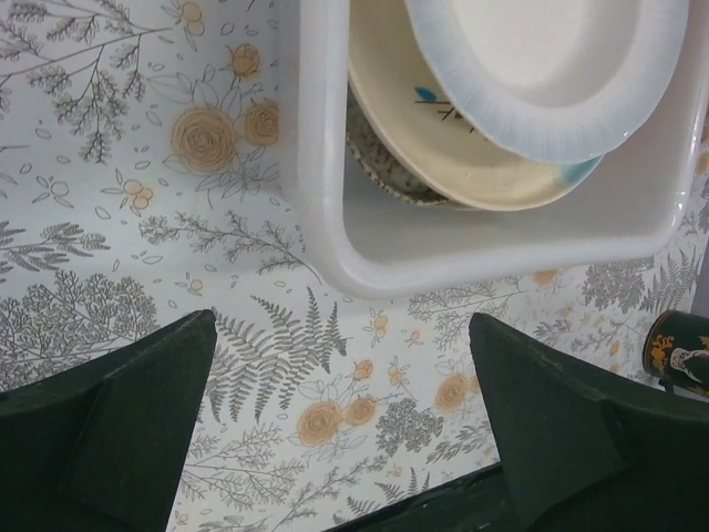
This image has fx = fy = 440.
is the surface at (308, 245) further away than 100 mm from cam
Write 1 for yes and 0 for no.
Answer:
1
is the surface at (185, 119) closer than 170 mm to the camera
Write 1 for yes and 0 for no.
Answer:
0
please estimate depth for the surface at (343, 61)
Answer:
around 170 mm
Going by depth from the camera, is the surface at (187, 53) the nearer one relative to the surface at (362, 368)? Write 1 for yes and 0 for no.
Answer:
1
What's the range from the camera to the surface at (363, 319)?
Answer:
around 360 mm
